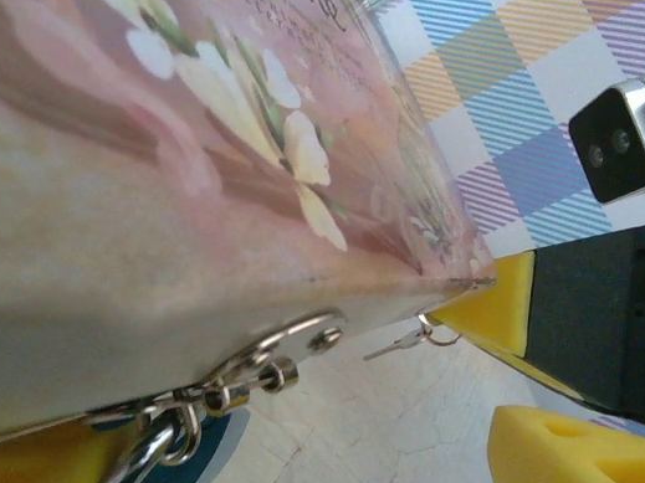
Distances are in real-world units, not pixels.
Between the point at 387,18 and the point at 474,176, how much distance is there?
270mm

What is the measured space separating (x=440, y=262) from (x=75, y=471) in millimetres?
82

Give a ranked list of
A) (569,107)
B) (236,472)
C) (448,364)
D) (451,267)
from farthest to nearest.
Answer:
(569,107) > (448,364) > (236,472) > (451,267)

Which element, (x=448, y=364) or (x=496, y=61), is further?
(x=496, y=61)

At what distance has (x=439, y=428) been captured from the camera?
11.32 inches

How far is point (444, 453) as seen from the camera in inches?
10.90

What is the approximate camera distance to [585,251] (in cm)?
15.9

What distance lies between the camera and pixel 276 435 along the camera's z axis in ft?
0.536

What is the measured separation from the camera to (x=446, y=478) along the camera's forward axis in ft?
0.871

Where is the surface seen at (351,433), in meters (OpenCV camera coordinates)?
(0.012, 0.081, 0.203)

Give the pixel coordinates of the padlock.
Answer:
[158, 440]

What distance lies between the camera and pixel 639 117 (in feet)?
0.594

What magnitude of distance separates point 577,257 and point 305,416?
0.361ft

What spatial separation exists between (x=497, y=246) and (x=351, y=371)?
487mm

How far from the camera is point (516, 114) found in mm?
647

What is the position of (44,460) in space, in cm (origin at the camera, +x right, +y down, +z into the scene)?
(-4.0, 3.2, 6.8)

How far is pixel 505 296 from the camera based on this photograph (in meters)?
0.160

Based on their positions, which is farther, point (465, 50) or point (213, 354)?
point (465, 50)
